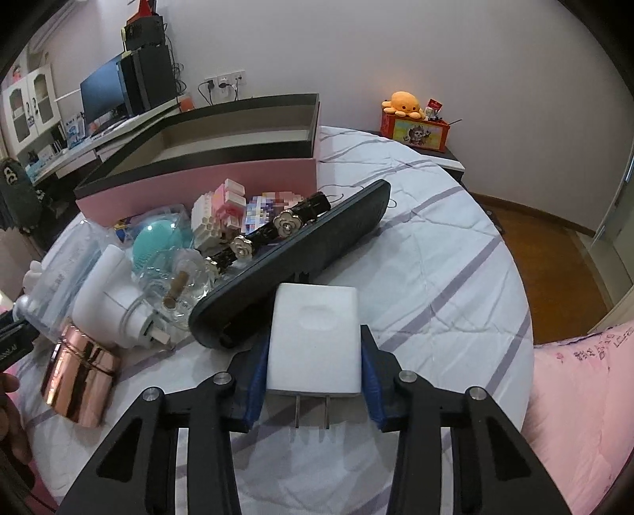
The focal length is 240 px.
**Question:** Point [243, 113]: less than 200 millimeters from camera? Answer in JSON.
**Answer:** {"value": false}

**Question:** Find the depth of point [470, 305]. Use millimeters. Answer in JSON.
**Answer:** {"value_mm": 131}

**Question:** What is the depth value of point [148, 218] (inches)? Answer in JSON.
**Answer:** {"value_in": 6.9}

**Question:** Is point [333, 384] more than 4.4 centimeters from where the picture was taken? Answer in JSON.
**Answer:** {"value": true}

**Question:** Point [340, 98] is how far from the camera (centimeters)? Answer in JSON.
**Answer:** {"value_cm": 106.8}

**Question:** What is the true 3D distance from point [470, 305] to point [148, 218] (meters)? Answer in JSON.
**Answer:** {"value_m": 0.257}

